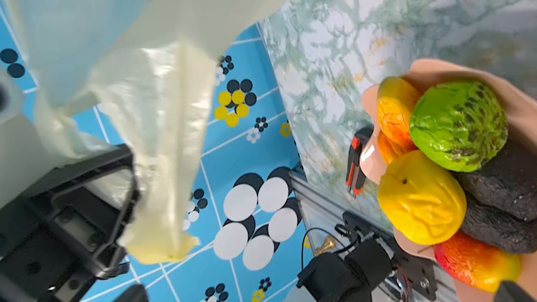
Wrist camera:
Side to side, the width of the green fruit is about 7 cm.
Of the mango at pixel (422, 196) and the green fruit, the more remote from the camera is the mango.
